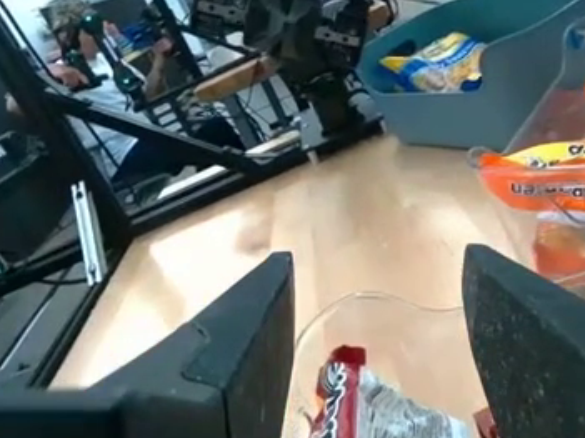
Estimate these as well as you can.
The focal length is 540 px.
Q1. which is deeper the spot at pixel (517, 194) or the spot at pixel (344, 37)
a) the spot at pixel (517, 194)
b) the spot at pixel (344, 37)
A1. b) the spot at pixel (344, 37)

Q2. How far away does the spot at pixel (239, 24) sit from the point where this was shot?
a) 57 cm
b) 32 cm
A2. a) 57 cm

Q3. What depth does the camera see the spot at pixel (2, 263) at?
a) 88 cm
b) 190 cm
A3. a) 88 cm

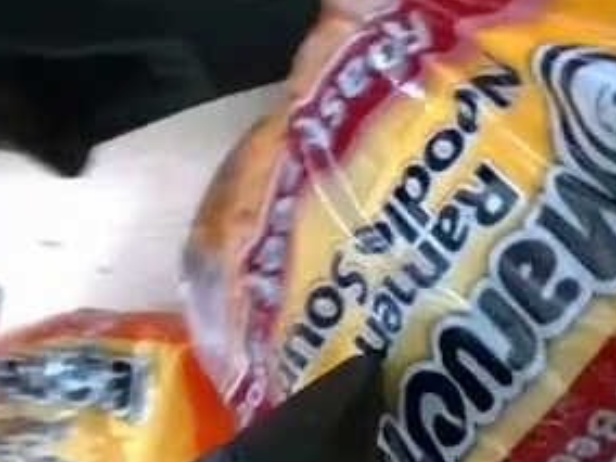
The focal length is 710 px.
Q4. which is deeper the spot at pixel (29, 83) or the spot at pixel (322, 224)
a) the spot at pixel (29, 83)
b) the spot at pixel (322, 224)
A4. a) the spot at pixel (29, 83)

Q5. How far away does the spot at pixel (352, 319) sit from the point where this was shot?
a) 11 cm
b) 5 cm
c) 2 cm
d) 23 cm
A5. a) 11 cm

Q6. What depth does the camera see the spot at pixel (599, 111) at?
a) 1 cm
b) 8 cm
c) 4 cm
d) 2 cm
A6. b) 8 cm

